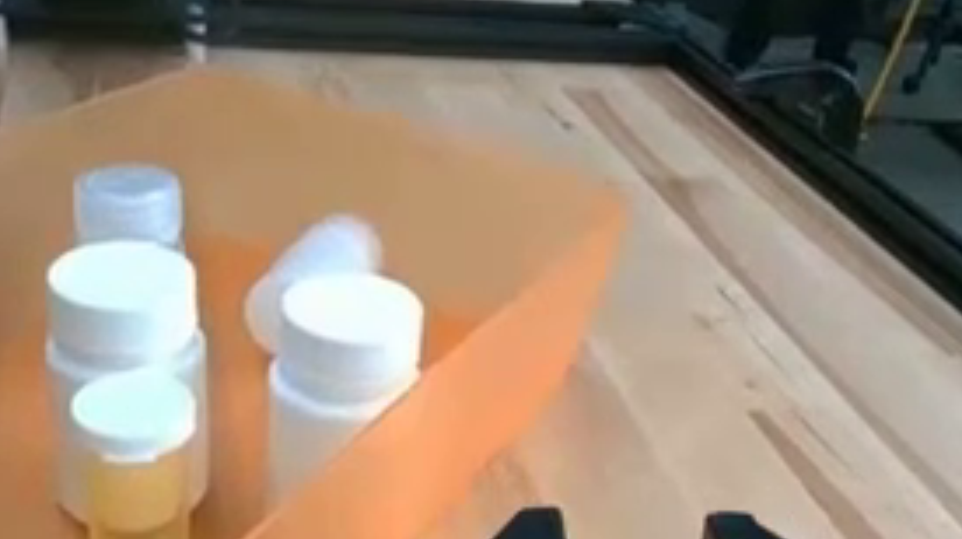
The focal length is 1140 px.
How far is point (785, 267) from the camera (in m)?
0.511
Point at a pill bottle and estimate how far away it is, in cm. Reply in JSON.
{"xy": [138, 421], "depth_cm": 24.5}
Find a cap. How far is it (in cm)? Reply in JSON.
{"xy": [127, 204], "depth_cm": 34.1}
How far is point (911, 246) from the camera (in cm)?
54.2
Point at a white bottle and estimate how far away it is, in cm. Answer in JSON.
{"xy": [355, 320], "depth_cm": 27.5}
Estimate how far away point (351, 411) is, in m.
0.278
